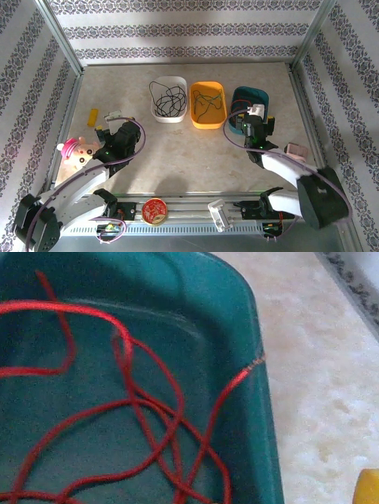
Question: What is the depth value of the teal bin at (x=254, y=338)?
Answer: 21 centimetres

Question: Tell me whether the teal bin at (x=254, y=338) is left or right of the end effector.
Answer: right

